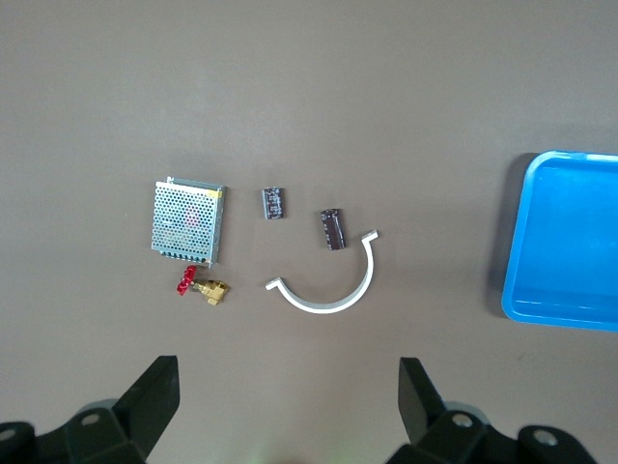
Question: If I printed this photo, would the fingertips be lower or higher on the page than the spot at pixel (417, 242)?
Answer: lower

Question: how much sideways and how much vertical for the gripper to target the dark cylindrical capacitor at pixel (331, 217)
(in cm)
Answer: 4.0 cm to the right, 5.5 cm up

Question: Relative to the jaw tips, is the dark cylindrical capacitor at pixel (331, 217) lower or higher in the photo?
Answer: higher

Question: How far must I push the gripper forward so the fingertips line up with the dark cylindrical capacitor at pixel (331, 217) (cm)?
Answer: 42.3 cm

